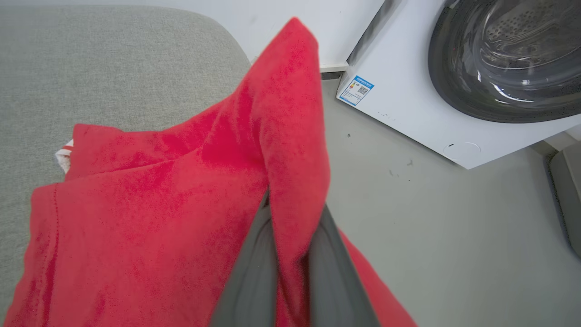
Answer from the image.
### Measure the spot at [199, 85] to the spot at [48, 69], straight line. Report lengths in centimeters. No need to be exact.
approximately 13 centimeters

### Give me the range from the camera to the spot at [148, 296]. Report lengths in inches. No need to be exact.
approximately 4 inches

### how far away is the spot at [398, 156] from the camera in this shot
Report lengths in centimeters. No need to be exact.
approximately 70 centimeters

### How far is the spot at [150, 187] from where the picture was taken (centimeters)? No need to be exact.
approximately 14 centimeters

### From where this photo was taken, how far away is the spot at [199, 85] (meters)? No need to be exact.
approximately 0.24 meters

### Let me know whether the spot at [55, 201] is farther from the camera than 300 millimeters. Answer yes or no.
no

